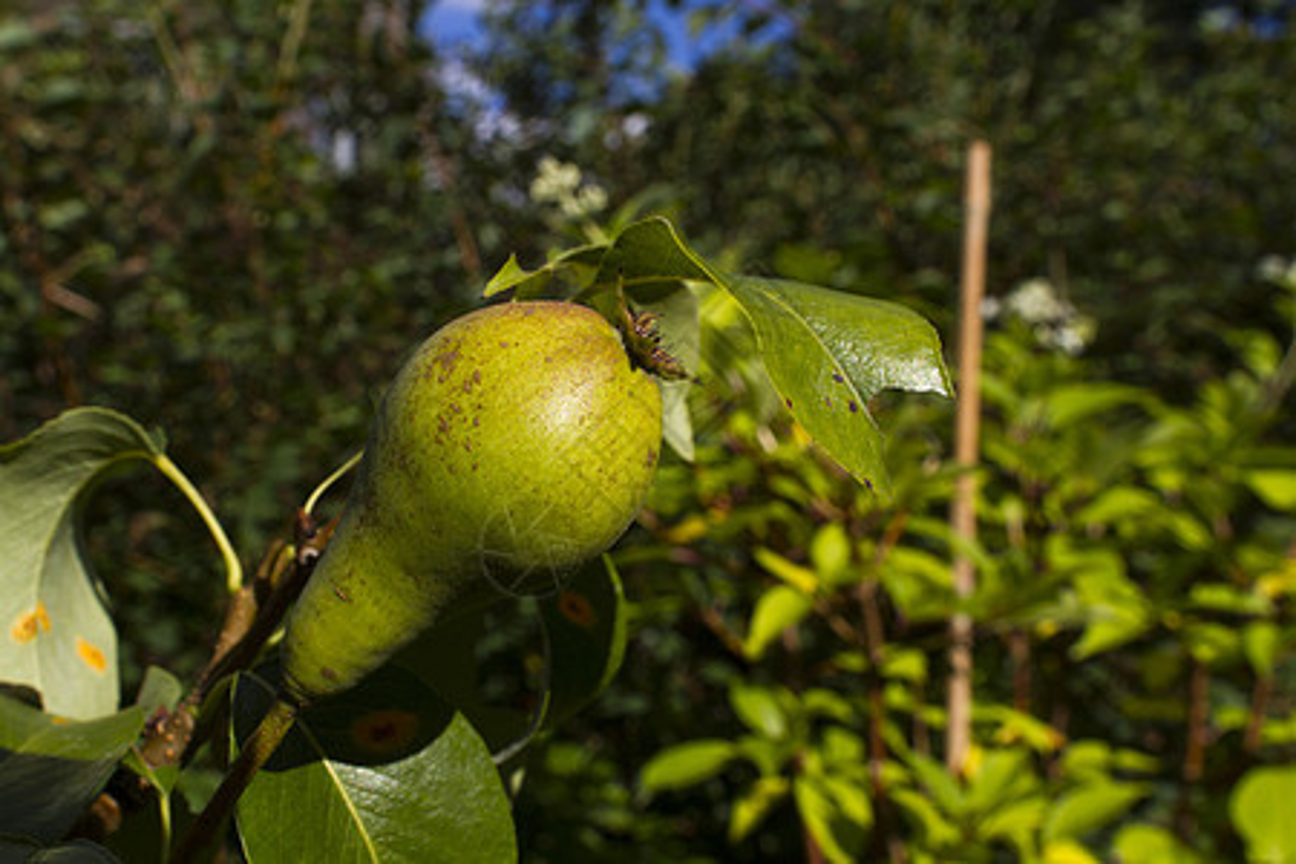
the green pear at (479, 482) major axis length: 9 centimeters
